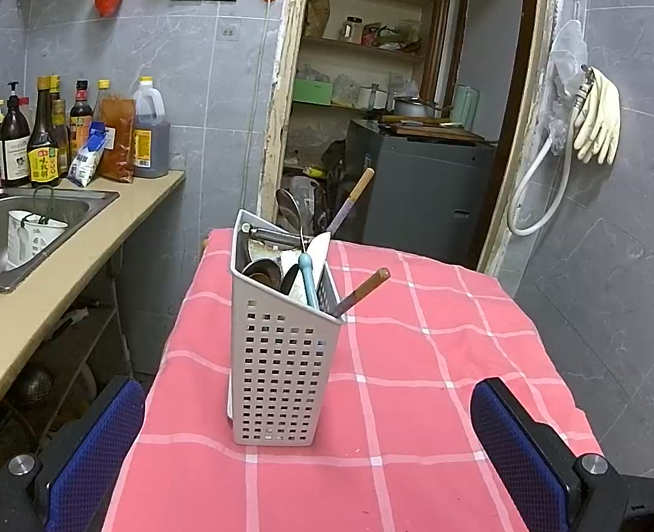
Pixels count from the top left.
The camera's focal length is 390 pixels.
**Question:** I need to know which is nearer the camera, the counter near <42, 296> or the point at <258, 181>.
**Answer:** The counter near <42, 296> is the nearer one.

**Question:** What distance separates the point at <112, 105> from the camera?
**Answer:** Close to 77.6 cm.

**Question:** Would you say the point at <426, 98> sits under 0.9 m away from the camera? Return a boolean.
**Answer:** false

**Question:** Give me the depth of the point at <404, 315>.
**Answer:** It's about 51.6 cm away.

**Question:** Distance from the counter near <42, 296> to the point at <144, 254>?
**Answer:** I get 67.8 cm.

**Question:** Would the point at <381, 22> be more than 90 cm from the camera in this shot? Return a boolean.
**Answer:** true

